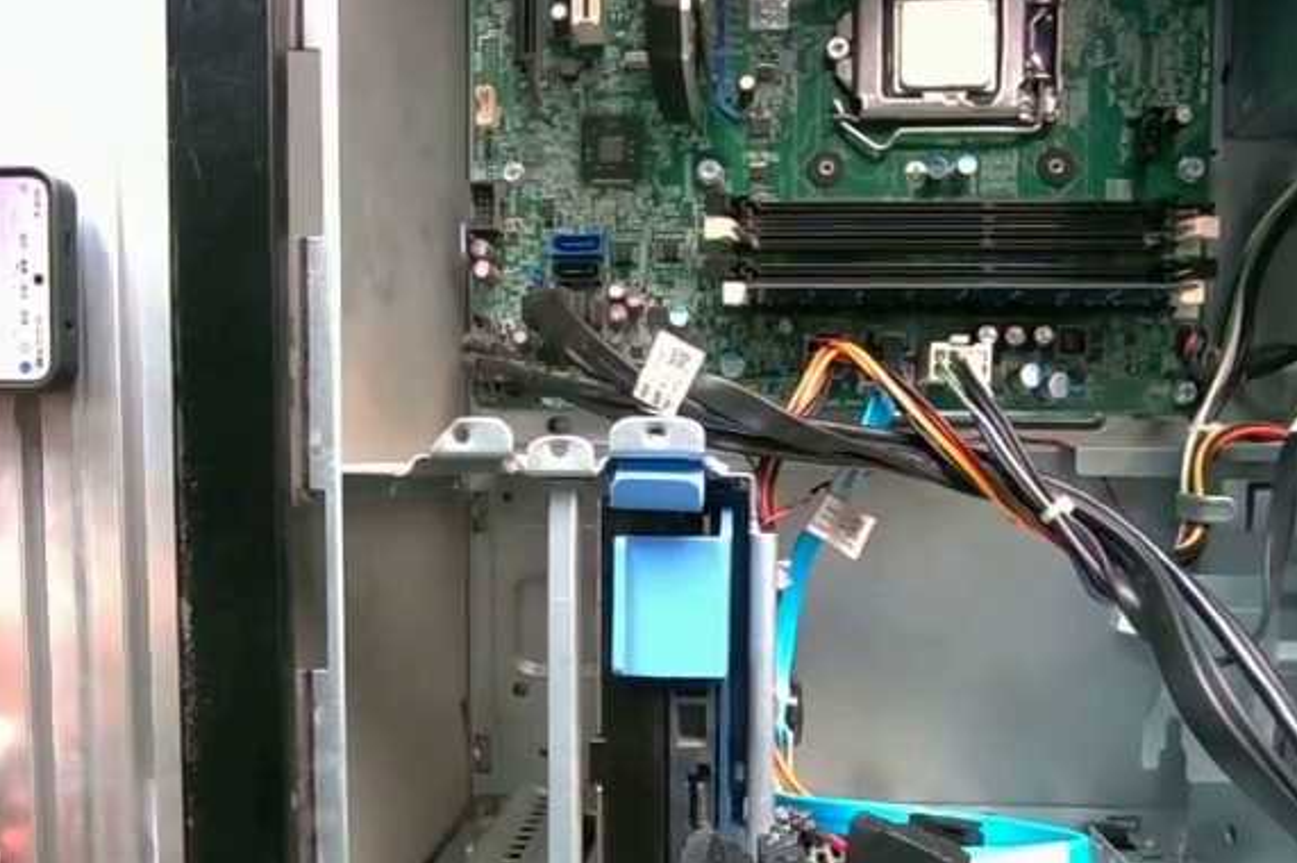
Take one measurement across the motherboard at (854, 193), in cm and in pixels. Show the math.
Real size ≈ 24.2 cm
Edges: (473, 193), (1211, 193)
Size in pixels = 1211 − 473 = 738 px
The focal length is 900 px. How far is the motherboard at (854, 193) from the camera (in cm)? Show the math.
Depth = focal length × real size / size in pixels = 900 × 24.2 / 738 = 29.5 cm
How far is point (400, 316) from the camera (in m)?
0.250
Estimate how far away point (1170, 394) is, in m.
0.296
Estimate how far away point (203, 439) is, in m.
0.150
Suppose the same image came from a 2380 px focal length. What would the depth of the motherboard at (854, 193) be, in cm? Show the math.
Depth = focal length × real size / size in pixels = 2380 × 24.2 / 738 = 78.0 cm
